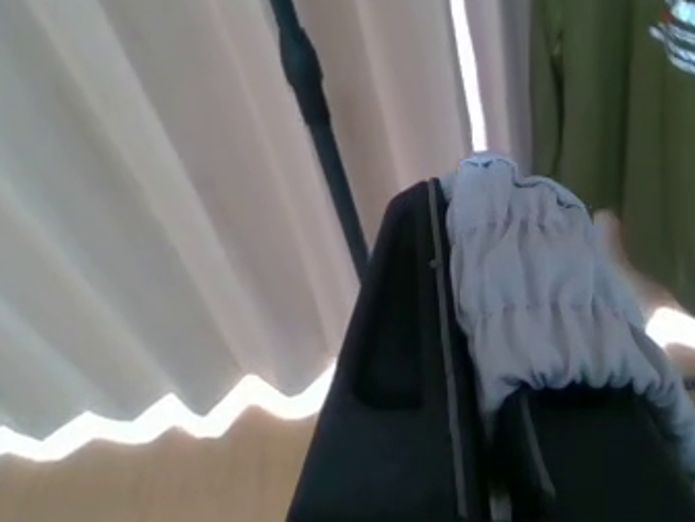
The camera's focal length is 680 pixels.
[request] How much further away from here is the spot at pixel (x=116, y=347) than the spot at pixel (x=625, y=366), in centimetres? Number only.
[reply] 114.3
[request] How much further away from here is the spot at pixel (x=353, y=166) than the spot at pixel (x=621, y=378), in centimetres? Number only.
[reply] 88.6
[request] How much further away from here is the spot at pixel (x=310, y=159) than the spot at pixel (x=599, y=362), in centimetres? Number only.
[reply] 88.9
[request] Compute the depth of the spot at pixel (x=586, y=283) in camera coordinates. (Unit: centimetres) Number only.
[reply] 9.5
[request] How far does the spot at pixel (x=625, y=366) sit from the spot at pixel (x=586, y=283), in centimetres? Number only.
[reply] 1.4
